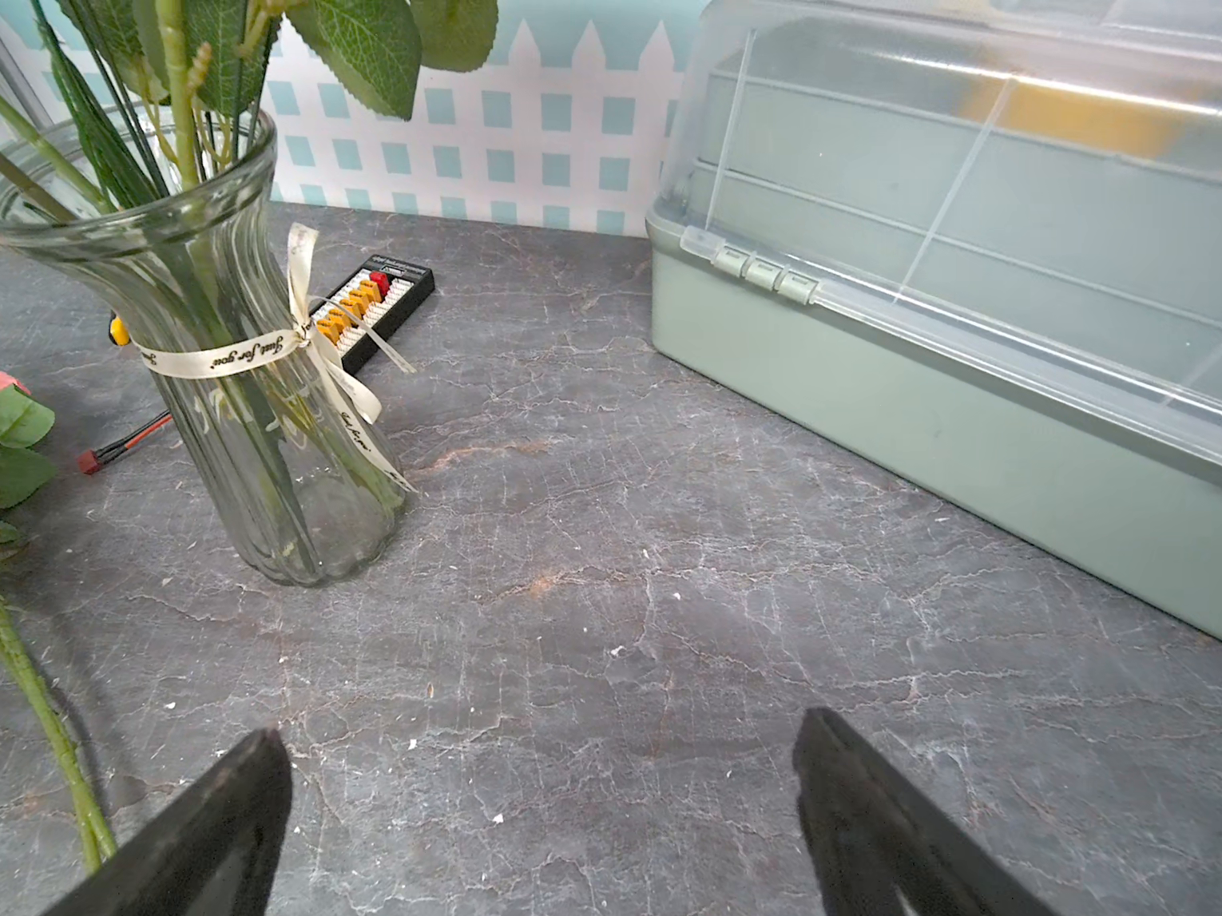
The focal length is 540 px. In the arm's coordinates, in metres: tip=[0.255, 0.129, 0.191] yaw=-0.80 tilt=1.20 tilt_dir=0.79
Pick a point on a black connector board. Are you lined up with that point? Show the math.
Black connector board: at (370, 307)
Where the gripper would land if lowered vertically: (555, 898)
Error right in the picture ≈ -0.151 m
Error up in the picture ≈ 0.380 m
Picture right, in the arm's axes = (cos(yaw), sin(yaw)) = (cos(-0.80), sin(-0.80)) = (0.697, -0.717)
Picture up, in the arm's axes = (-sin(yaw), cos(yaw)) = (0.717, 0.697)
Move = error right × picture right + error up × picture up = -0.151 × (0.697, -0.717) + 0.380 × (0.717, 0.697) = (0.167, 0.373) m
New position = tip + move = (0.255, 0.129) + (0.167, 0.373) = (0.422, 0.502) m
Distance to move = √(0.167² + 0.373²) = 0.409 m
Lined up (within 0.02 m)? 0.409 ≥ 0.02, so no
